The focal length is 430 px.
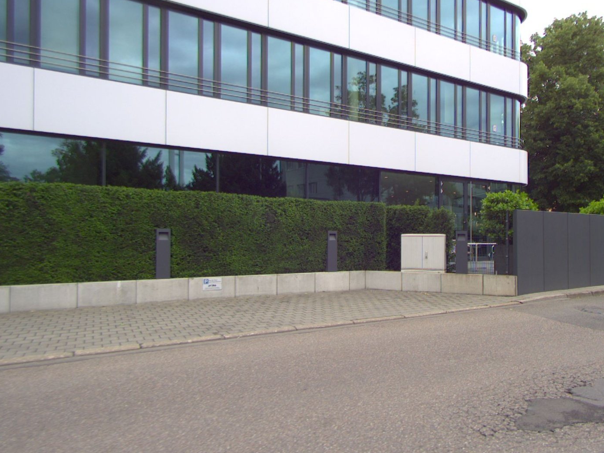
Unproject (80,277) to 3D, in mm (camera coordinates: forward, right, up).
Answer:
(8693, -4202, -939)

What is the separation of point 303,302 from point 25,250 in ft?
16.6

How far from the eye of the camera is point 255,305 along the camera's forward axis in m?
8.19

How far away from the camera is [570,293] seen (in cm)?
946

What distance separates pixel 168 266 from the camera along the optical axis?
9.29 m

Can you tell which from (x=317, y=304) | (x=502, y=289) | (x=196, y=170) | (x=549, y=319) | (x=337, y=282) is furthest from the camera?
(x=196, y=170)

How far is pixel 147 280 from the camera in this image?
899 centimetres

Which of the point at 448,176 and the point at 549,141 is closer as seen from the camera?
the point at 448,176

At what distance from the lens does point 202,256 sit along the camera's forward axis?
31.2 feet

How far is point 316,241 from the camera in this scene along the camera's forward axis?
1069 centimetres

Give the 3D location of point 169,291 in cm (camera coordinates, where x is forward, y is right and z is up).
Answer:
(917, -270, -129)

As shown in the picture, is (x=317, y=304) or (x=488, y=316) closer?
(x=488, y=316)

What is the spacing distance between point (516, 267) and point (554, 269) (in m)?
1.50

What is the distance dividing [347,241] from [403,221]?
73.0 inches

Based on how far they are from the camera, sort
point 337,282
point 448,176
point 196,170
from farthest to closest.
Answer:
point 196,170, point 448,176, point 337,282

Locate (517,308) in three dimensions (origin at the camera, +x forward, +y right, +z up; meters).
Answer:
(7.88, 4.17, -1.52)

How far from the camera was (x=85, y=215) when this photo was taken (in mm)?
8580

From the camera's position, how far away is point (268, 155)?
41.3 feet

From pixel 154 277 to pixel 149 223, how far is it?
1076mm

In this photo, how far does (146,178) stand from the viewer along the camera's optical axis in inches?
1225

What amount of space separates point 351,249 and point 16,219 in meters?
7.02

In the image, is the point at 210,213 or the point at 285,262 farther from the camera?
the point at 285,262

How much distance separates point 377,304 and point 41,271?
6.22m
